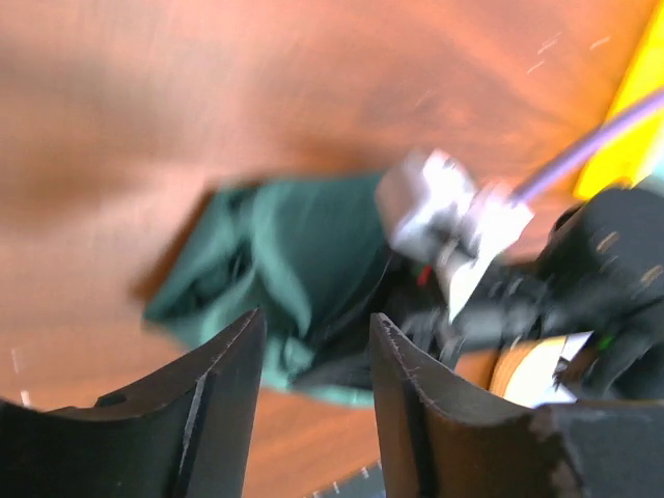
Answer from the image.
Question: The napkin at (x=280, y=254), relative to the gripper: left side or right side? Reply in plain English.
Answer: Pretty sure it's left.

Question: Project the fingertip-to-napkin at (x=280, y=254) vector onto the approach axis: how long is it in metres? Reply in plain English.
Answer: 0.086 metres or so.

